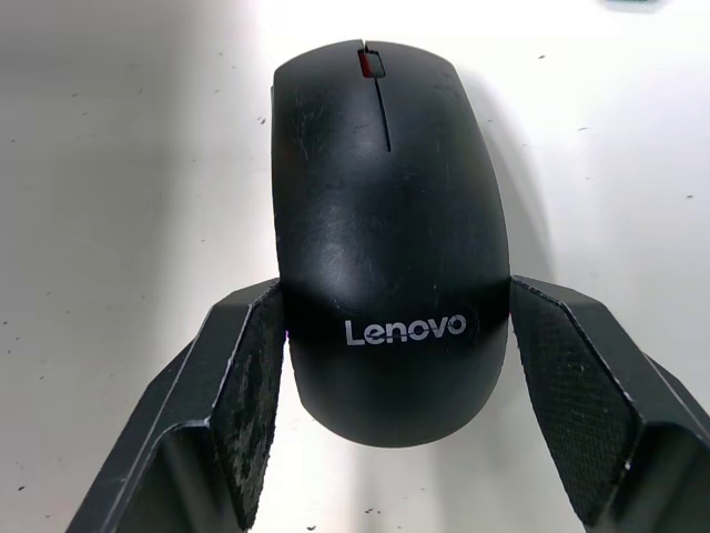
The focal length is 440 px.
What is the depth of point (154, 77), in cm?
14.7
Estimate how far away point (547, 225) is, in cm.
13.7
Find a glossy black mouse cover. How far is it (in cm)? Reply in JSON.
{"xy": [393, 241], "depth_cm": 8.9}
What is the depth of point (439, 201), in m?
0.094
